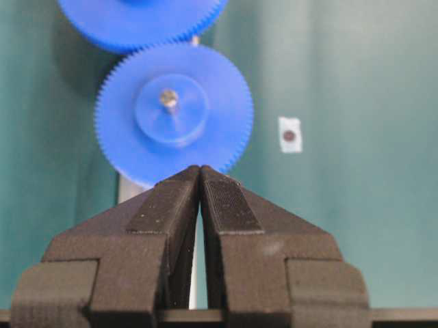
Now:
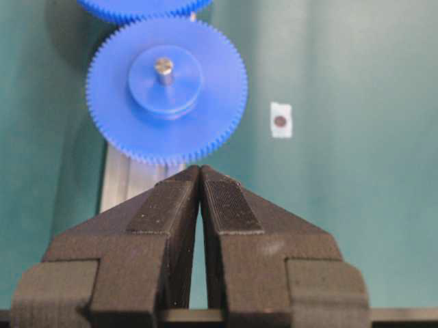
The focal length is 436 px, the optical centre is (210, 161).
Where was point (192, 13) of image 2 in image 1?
[195, 37]
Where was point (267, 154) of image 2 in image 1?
[278, 171]
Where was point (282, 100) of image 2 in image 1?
[290, 115]
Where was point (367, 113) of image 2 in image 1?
[376, 122]
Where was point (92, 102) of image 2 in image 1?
[101, 136]
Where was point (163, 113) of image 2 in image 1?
[170, 142]
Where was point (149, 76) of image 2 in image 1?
[155, 107]
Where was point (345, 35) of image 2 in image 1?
[349, 44]
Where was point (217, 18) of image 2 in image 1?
[220, 40]
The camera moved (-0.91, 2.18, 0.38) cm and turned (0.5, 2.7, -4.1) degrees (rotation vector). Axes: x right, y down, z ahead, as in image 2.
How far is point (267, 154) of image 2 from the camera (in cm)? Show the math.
In image 1: (278, 171)
Lens distortion: small
With the camera's turn undone = (278, 171) rotated by (-0.5, -2.7, 4.1) degrees = (256, 179)
Shift in y = 179 - 154 = 25 px
Pixels from centre = 179 - 161 = 18 px
Depth = (focal length * move down - pixels from centre * move ahead) / shift = (436 * 2.18 - 18 * 0.38) / 25 = (950.48 - 6.84) / 25 = 943.64 / 25 = 37.7 cm
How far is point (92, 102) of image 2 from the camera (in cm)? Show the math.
In image 1: (101, 136)
Lens distortion: small
With the camera's turn undone = (101, 136) rotated by (-0.5, -2.7, 4.1) degrees = (81, 131)
Shift in y = 131 - 102 = 29 px
Pixels from centre = 131 - 161 = -30 px
Depth = (focal length * move down - pixels from centre * move ahead) / shift = (436 * 2.18 - (-30) * 0.38) / 29 = (950.48 - (-11.4)) / 29 = 961.88 / 29 = 33.2 cm
